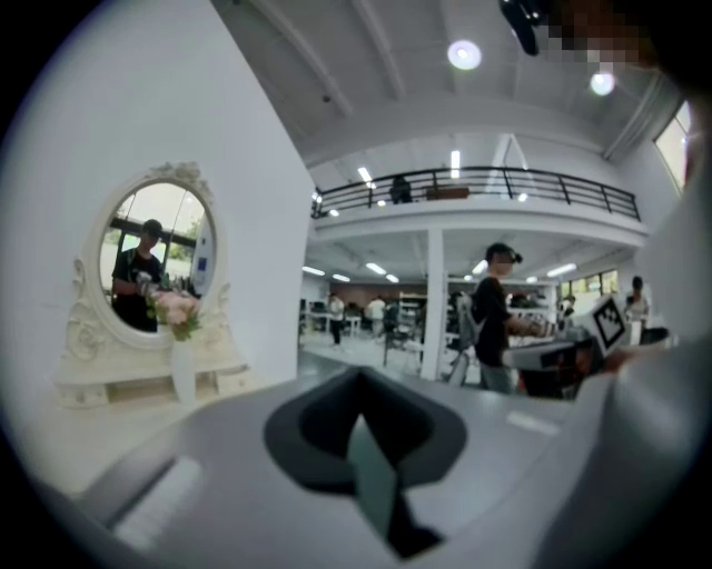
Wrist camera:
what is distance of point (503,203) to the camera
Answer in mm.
2038 millimetres
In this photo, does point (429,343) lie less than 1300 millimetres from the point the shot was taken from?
no
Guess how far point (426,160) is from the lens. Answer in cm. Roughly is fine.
417 centimetres
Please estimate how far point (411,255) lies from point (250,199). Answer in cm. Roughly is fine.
409 centimetres
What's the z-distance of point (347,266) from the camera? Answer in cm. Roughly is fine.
538 centimetres
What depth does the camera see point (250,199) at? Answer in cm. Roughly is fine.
73 centimetres
